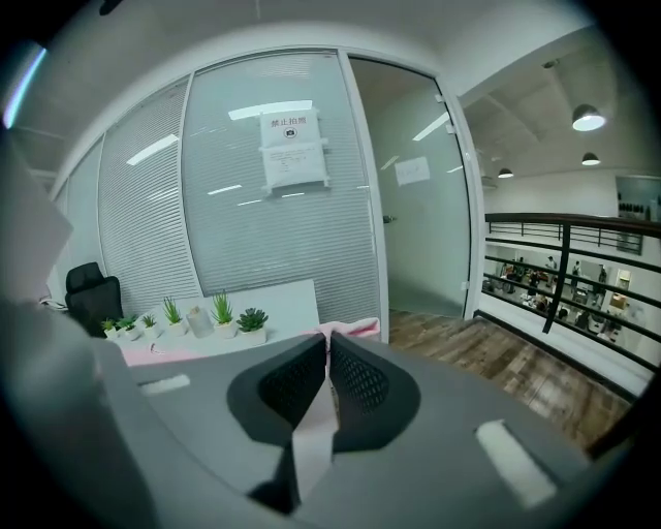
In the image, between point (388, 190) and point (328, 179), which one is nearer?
point (328, 179)

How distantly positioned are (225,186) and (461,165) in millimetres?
1735

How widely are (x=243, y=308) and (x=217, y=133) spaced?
981 mm

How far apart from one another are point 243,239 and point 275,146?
0.53 metres

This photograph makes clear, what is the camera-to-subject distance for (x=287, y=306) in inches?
20.71

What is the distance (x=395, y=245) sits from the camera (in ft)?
4.94

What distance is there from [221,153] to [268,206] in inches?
17.08

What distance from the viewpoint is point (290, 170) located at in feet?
2.45

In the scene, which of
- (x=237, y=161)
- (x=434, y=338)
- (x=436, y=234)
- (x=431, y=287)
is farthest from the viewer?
(x=431, y=287)

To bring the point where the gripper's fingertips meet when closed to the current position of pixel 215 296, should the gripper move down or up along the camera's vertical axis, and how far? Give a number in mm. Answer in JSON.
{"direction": "down", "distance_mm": 150}

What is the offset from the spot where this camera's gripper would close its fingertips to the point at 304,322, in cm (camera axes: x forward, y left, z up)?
(30.4, 6.7, -12.4)

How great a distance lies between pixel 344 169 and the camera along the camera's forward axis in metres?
0.80

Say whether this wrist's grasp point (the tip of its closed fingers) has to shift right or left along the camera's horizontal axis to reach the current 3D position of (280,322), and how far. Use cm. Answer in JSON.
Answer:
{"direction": "left", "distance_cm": 14.0}

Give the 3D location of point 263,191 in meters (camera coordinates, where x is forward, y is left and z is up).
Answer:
(0.755, 0.355, 0.357)

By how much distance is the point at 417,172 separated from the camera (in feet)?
3.89

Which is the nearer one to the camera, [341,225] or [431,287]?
[341,225]

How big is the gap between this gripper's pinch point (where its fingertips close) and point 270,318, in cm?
41.4

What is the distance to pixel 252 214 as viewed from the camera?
0.77 metres

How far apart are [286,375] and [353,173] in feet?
3.07

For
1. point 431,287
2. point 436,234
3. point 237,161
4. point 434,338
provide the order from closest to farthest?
point 237,161, point 434,338, point 436,234, point 431,287

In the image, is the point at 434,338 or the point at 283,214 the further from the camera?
the point at 434,338

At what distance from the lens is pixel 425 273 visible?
1.37 meters

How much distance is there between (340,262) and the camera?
0.89 meters

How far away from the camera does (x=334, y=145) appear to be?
76.5cm

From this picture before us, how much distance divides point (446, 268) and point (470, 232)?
376mm

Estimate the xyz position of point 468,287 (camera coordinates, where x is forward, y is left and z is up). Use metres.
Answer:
(1.149, -1.260, -0.265)

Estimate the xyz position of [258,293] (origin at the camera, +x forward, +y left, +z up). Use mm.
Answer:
(689, 340, -165)
